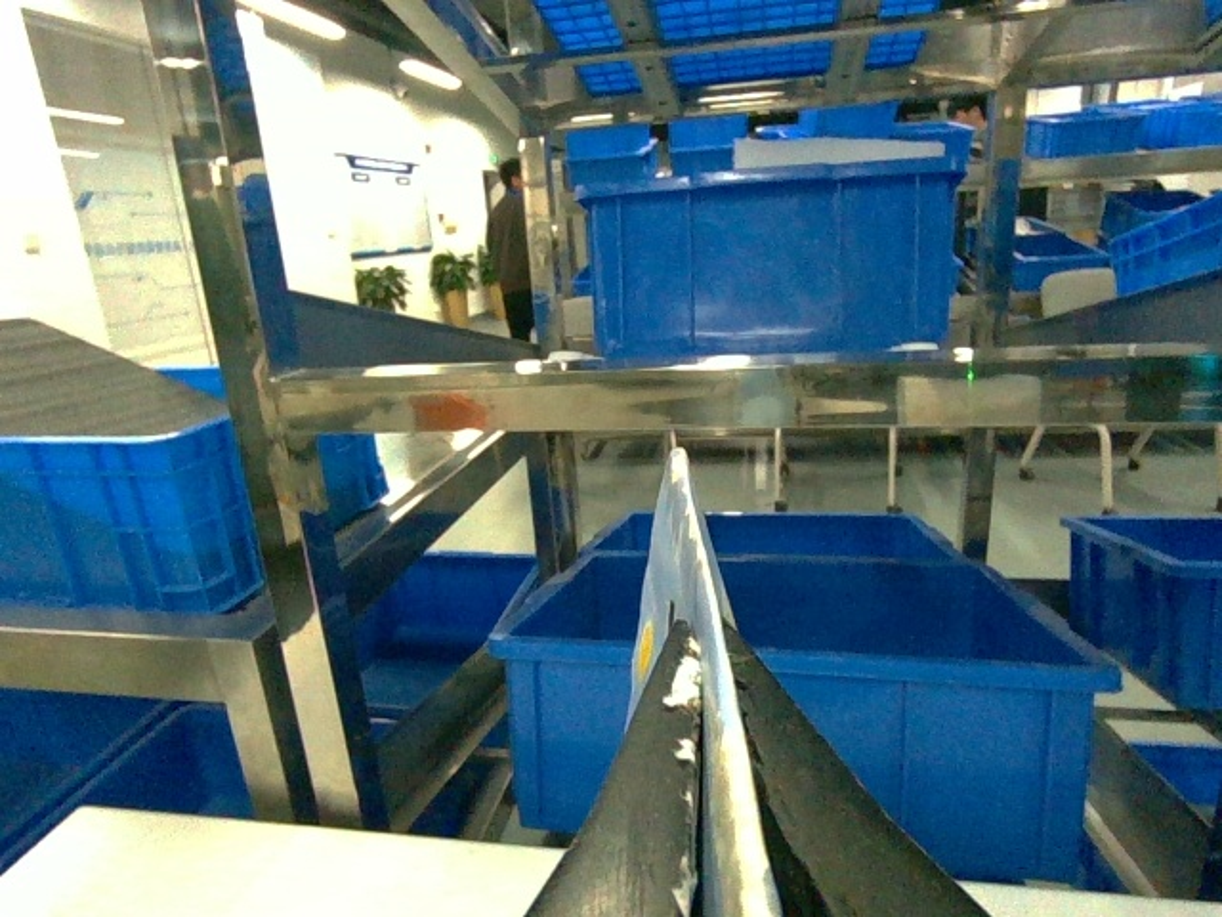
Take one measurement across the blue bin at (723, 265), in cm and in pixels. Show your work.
Real size ≈ 32.9 cm
Edges: (594, 275), (952, 249)
Size in the image = √((952 - 594)² + (275 - 249)²) = 359 px
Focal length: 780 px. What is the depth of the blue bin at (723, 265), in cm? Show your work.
Depth = focal length · real size / size in the image = 780 · 32.9 / 359 = 71.5 cm
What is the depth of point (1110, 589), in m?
1.02
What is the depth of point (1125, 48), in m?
0.91
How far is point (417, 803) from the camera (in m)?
0.73
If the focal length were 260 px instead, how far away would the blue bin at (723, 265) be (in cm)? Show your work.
Depth = focal length · real size / size in the image = 260 · 32.9 / 359 = 23.8 cm
